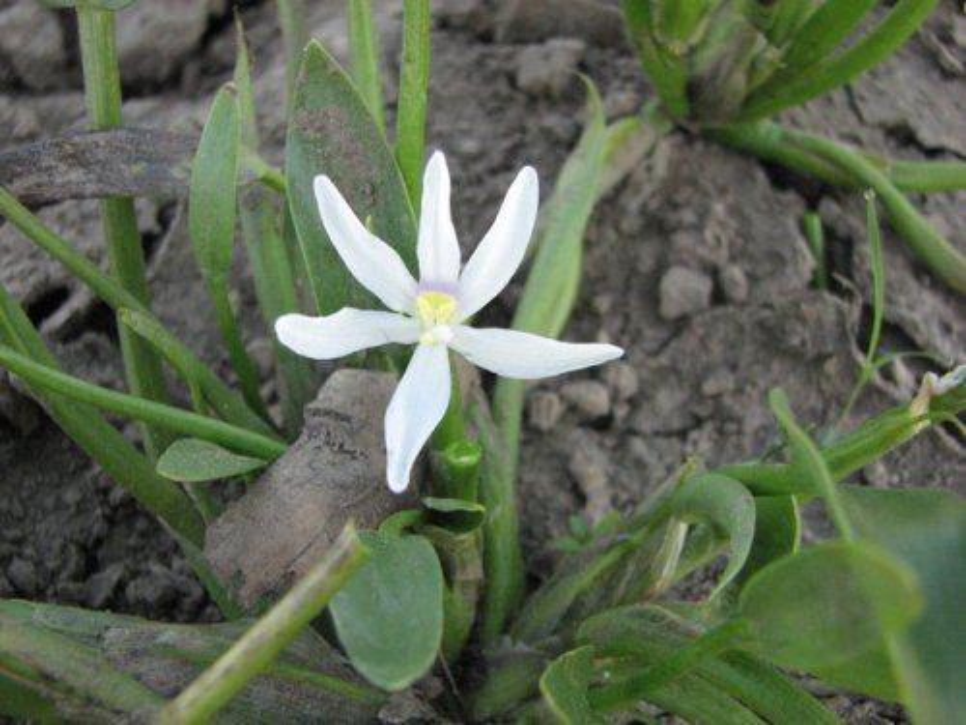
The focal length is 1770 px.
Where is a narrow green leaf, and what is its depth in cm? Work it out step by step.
Position in the image: (541, 321)
Edges: (483, 638), (592, 86)
Apparent span = √((592 − 483)² + (638 − 86)²) = 563 px
Physical span ≈ 5.2 cm
Depth = focal length × physical span ÷ apparent span = 1770 × 5.2 ÷ 563 = 16.3 cm
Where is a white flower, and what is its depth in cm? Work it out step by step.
Position in the image: (433, 308)
Edges: (387, 478), (526, 169)
Apparent span = √((526 − 387)² + (478 − 169)²) = 339 px
Physical span ≈ 2.4 cm
Depth = focal length × physical span ÷ apparent span = 1770 × 2.4 ÷ 339 = 12.5 cm
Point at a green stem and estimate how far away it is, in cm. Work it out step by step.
Position in the image: (120, 209)
Edges: (89, 8), (155, 453)
Apparent span = √((155 − 89)² + (453 − 8)²) = 450 px
Physical span ≈ 3.6 cm
Depth = focal length × physical span ÷ apparent span = 1770 × 3.6 ÷ 450 = 14.2 cm
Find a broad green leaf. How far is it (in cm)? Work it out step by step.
Position in the image: (350, 169)
Edges: (317, 43), (360, 306)
Apparent span = √((360 − 317)² + (306 − 43)²) = 266 px
Physical span ≈ 2.0 cm
Depth = focal length × physical span ÷ apparent span = 1770 × 2.0 ÷ 266 = 13.3 cm
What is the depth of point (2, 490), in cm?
15.7
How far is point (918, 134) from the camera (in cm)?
19.1
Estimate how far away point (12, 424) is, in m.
0.158
